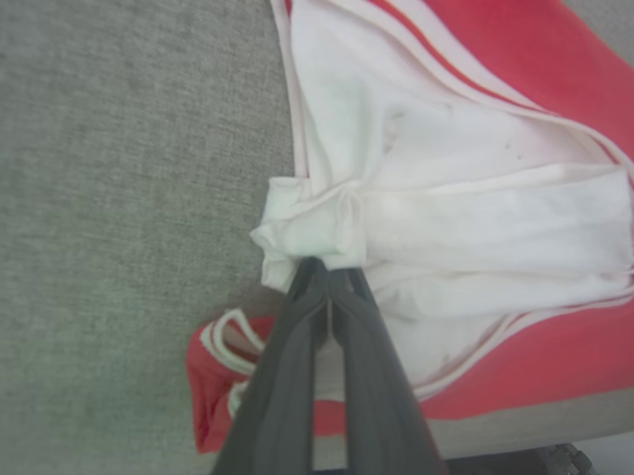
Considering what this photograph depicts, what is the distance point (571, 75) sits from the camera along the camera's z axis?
137 mm

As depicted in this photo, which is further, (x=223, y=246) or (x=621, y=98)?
(x=621, y=98)

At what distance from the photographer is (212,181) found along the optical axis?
97 mm

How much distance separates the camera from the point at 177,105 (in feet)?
0.302

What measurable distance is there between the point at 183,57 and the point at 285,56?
3.0 cm

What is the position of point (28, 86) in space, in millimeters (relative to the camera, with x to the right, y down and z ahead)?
(-73, -38, 83)

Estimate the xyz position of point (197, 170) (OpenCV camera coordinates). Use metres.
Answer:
(-0.034, -0.020, 0.095)

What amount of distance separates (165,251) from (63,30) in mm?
63

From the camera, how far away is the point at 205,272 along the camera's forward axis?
0.100 meters

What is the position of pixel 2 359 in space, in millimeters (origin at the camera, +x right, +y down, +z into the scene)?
(-80, 31, 86)

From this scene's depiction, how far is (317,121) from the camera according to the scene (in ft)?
0.332

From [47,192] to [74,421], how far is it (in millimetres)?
64

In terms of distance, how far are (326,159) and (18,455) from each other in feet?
0.392

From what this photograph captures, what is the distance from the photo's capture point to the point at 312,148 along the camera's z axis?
10.1cm

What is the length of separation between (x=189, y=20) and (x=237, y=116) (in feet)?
0.096

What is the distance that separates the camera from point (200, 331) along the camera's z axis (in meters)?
0.098

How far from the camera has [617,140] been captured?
14.9 centimetres

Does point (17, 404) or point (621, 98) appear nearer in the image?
point (17, 404)

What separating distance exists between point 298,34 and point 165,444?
5.17 inches

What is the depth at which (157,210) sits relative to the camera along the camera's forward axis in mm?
94

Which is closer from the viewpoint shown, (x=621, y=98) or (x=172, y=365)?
(x=172, y=365)
